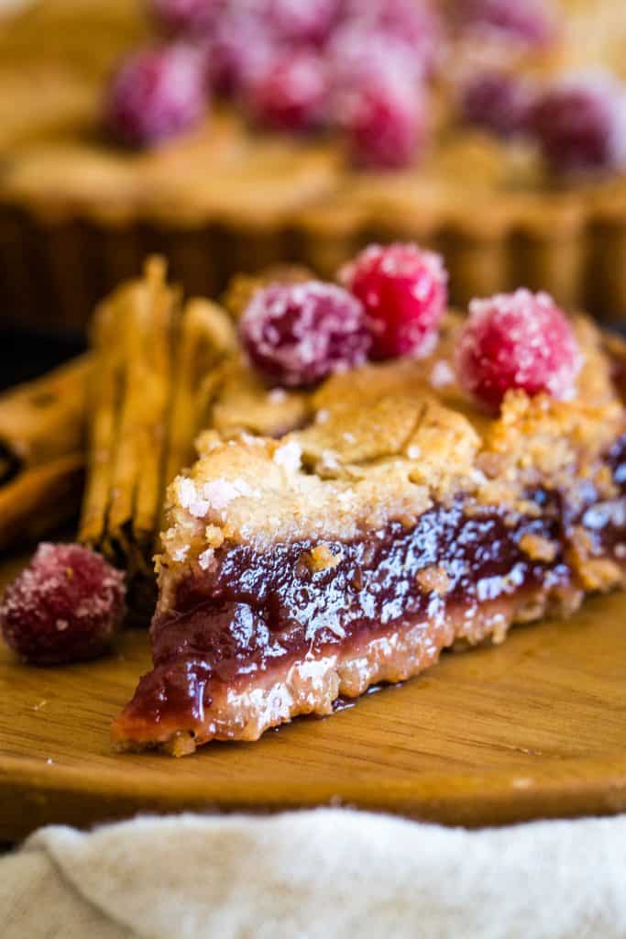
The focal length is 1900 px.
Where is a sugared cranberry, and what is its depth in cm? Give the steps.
Location: (304, 331)
Edges: (240, 334), (367, 330)
Span in the image = √((367 − 240)² + (334 − 330)²) = 127 px
Physical span ≈ 1.7 cm
Distance from the camera = focal length × physical span ÷ span in the image = 1900 × 1.7 ÷ 127 = 25.4 cm
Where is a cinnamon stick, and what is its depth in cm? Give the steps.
Location: (144, 415)
Edges: (135, 615), (163, 263)
Span in the image = √((163 − 135)² + (615 − 263)²) = 353 px
Physical span ≈ 5.2 cm
Distance from the camera = focal length × physical span ÷ span in the image = 1900 × 5.2 ÷ 353 = 28.0 cm
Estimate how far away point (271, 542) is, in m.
0.24
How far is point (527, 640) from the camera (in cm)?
25.1
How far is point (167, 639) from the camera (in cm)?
23.2
